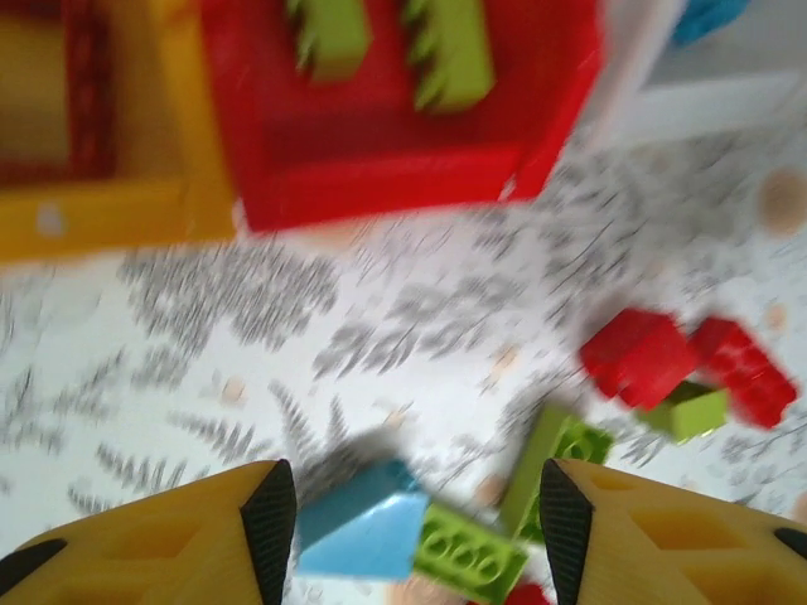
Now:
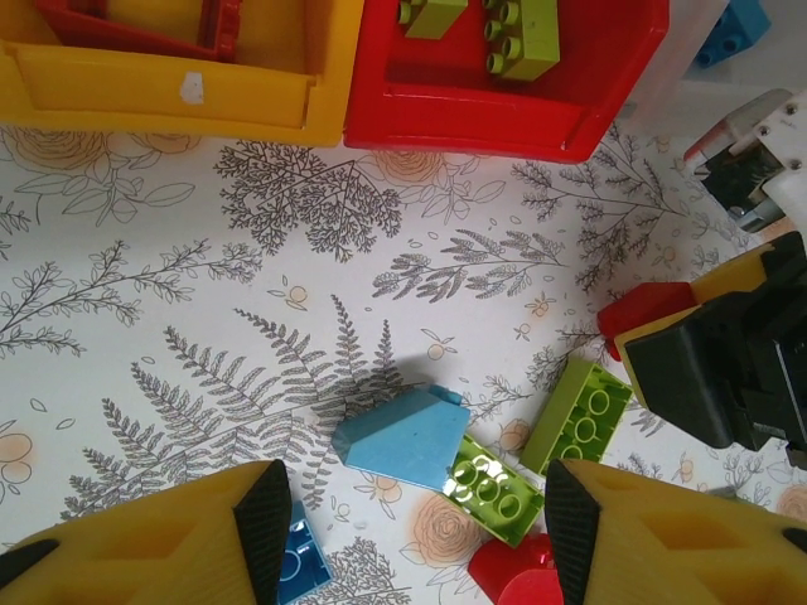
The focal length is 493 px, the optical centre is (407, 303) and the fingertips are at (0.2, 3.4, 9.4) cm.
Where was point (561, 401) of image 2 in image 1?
[538, 452]
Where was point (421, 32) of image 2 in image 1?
[328, 75]
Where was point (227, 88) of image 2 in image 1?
[86, 213]
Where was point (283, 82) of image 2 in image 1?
[146, 194]
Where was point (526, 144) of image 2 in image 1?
[458, 198]
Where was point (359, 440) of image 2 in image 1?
[314, 543]
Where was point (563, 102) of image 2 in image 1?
[494, 146]
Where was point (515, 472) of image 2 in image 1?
[492, 530]
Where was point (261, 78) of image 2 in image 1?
[122, 199]
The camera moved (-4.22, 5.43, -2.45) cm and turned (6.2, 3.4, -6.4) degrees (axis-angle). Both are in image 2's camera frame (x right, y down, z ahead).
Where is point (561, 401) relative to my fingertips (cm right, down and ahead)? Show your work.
In image 1: (538, 452)
Lens distortion: small
With the camera's turn undone = (538, 452) rotated by (-6.2, -3.4, 6.4) degrees = (491, 523)
Parallax in y = 523 − 401 = 122 px
Pixels from centre = 523 − 303 = 220 px
Depth = (focal length × move down − pixels from centre × move ahead) / parallax = (493 × 5.43 − 220 × (-2.45)) / 122 = (2676.99 − (-539)) / 122 = 3215.99 / 122 = 26.4 cm
Right of the camera = (x − centre x) × depth / focal length = (561 − 407) × 26.4 / 493 = 8.2 cm
Down from the camera = (y − centre y) × depth / focal length = (401 − 303) × 26.4 / 493 = 5.2 cm
Offset = (right, down, depth) − fingertips = (8.2, 5.2, 26.4) − (0.2, 3.4, 9.4) = (8.0, 1.8, 17.0) cm
Would the fingertips close on that exact spot? no
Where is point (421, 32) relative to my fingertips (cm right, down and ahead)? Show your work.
In image 1: (328, 75)
Lens distortion: small
With the camera's turn undone = (328, 75) rotated by (-6.2, -3.4, 6.4) degrees = (324, 126)
Parallax in x = 324 − 421 = -97 px
Pixels from centre = 324 − 407 = -83 px
Depth = (focal length × move right − pixels from centre × move ahead) / parallax = (493 × (-4.22) − (-83) × (-2.45)) / (-97) = (-2080.46 − 203.35) / (-97) = -2283.81 / (-97) = 23.5 cm
Right of the camera ≈ 0.7 cm
Down from the camera ≈ -13.1 cm
Offset = (right, down, depth) − fingertips = (0.7, -13.1, 23.5) − (0.2, 3.4, 9.4) = (0.5, -16.5, 14.1) cm
Would the fingertips close on that exact spot? no
